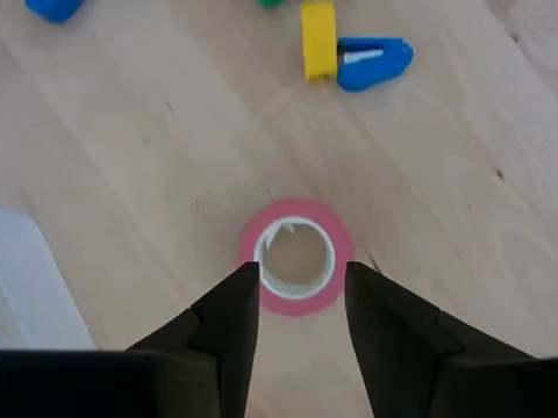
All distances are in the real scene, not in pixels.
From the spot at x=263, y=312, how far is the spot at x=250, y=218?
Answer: They're about 5.6 centimeters apart.
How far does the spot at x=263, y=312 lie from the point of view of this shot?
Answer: 22.2 centimeters.
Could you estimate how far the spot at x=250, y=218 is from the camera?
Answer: 22.2 centimeters or so.
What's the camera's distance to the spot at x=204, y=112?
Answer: About 22.1 centimeters.
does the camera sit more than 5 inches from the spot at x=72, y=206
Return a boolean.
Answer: True
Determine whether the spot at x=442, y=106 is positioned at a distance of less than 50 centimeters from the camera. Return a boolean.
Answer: True
